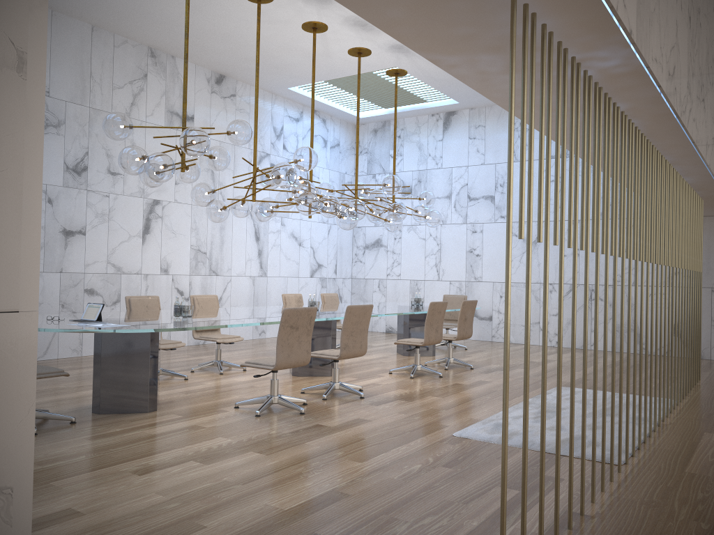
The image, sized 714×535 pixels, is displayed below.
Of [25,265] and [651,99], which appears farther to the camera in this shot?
[651,99]

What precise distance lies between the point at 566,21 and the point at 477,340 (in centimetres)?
1065

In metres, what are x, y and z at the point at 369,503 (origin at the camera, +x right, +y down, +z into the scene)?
(0.07, 1.35, 3.53)

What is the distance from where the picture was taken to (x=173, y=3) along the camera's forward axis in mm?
8525

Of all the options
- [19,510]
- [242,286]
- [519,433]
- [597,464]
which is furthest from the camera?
[242,286]

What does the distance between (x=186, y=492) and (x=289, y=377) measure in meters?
4.21

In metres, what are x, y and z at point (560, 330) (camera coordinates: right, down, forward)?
(1.00, 0.31, 3.04)

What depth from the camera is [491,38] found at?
3.09 metres

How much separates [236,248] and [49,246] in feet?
12.1

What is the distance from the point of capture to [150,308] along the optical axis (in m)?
7.66

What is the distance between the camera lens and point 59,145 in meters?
8.93

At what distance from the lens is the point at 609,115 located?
3.85m

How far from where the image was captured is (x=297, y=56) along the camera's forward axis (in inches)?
411

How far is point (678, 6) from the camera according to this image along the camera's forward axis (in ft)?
14.3

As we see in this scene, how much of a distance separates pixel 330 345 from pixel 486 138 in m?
7.12

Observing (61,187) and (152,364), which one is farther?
(61,187)

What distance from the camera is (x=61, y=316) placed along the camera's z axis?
238 inches

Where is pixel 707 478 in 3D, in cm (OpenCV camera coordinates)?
(234, 141, 412)

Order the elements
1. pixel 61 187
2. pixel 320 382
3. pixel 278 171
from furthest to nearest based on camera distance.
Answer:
1. pixel 61 187
2. pixel 320 382
3. pixel 278 171

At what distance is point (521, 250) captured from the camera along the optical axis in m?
12.7

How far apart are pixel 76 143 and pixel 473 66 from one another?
7.45m

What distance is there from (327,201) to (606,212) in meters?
4.12

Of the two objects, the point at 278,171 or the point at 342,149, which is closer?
the point at 278,171
